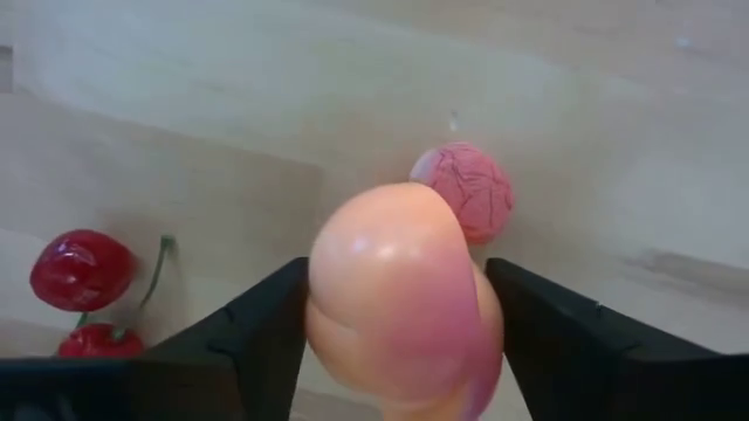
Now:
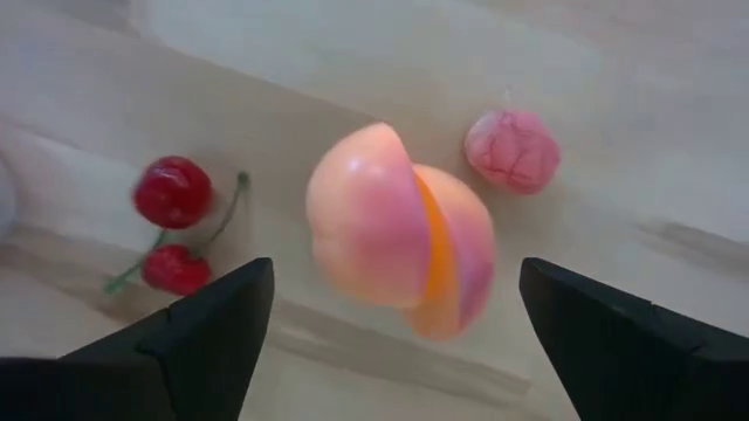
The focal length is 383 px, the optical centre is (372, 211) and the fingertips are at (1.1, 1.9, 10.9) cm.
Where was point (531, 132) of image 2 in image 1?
[476, 174]
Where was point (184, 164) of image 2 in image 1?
[93, 238]
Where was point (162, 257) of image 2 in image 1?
[77, 344]
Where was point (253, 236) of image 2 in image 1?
[186, 303]
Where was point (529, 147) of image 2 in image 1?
[474, 193]
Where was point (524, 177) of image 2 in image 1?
[472, 227]
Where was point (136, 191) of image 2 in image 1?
[36, 275]
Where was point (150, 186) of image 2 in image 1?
[52, 269]
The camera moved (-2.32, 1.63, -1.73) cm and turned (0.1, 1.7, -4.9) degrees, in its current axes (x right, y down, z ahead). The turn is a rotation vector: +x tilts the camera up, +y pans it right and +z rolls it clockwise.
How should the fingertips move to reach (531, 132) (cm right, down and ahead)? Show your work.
Match in image 1: (476, 174)
Lens distortion: small
Corrected for the turn = (476, 174) rotated by (-0.1, -1.7, 4.9) degrees = (467, 183)
Parallax in x = 467 - 531 = -64 px
Pixels from centre = 467 - 372 = 95 px
Depth = (focal length * move right - pixels from centre * move ahead) / parallax = (383 * (-2.32) - 95 * (-1.73)) / (-64) = (-888.56 - (-164.35)) / (-64) = -724.21 / (-64) = 11.3 cm
Right of the camera = (x - centre x) * depth / focal length = (531 - 372) * 11.3 / 383 = 4.7 cm
Down from the camera = (y - centre y) * depth / focal length = (132 - 211) * 11.3 / 383 = -2.3 cm
Offset = (right, down, depth) - fingertips = (4.7, -2.3, 11.3) - (1.1, 1.9, 10.9) = (3.6, -4.2, 0.4) cm
Between the fingers? no
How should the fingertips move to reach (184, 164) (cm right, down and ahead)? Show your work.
Match in image 1: (93, 238)
Lens distortion: small
Corrected for the turn = (93, 238) rotated by (-0.1, -1.7, 4.9) degrees = (74, 214)
Parallax in x = 74 - 184 = -110 px
Pixels from centre = 74 - 372 = -298 px
Depth = (focal length * move right - pixels from centre * move ahead) / parallax = (383 * (-2.32) - (-298) * (-1.73)) / (-110) = (-888.56 - 515.54) / (-110) = -1404.1 / (-110) = 12.8 cm
Right of the camera = (x - centre x) * depth / focal length = (184 - 372) * 12.8 / 383 = -6.3 cm
Down from the camera = (y - centre y) * depth / focal length = (164 - 211) * 12.8 / 383 = -1.6 cm
Offset = (right, down, depth) - fingertips = (-6.3, -1.6, 12.8) - (1.1, 1.9, 10.9) = (-7.4, -3.5, 1.9) cm
Between the fingers? no
